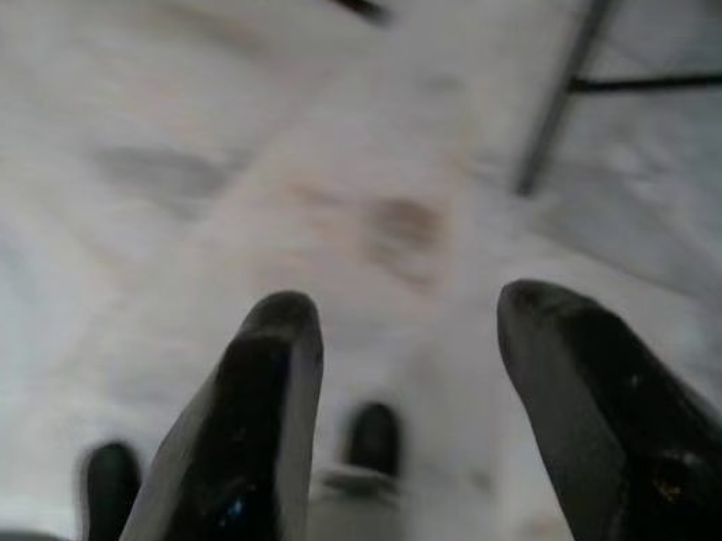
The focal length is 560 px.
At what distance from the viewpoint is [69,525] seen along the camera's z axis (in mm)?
580

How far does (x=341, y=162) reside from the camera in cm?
71.9

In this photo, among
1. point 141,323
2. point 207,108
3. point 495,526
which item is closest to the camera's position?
point 495,526

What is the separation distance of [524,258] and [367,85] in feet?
1.010

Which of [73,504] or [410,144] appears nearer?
[73,504]

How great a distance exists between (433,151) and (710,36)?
0.432m

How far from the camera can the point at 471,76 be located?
0.731 m

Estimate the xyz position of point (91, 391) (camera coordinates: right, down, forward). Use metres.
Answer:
(-0.298, 0.133, 0.616)

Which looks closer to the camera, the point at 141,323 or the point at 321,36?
the point at 141,323

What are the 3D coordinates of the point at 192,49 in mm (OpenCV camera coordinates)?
(-234, -306, 755)

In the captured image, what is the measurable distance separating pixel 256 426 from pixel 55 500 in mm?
648

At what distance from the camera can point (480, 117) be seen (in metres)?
0.722

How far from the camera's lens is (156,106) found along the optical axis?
2.438 ft

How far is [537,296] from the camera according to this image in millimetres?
89

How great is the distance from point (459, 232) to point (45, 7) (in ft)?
2.203

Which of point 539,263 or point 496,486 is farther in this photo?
point 539,263

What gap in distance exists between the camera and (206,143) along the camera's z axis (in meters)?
0.732

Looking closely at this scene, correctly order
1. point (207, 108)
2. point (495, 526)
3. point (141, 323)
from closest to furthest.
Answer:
point (495, 526) < point (141, 323) < point (207, 108)

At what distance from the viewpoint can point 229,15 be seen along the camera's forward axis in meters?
0.762

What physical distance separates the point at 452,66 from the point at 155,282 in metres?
0.476

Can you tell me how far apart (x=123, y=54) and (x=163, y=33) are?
0.062 m

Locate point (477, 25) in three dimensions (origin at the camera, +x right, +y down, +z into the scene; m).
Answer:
(0.159, -0.334, 0.741)

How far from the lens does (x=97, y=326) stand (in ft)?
2.131
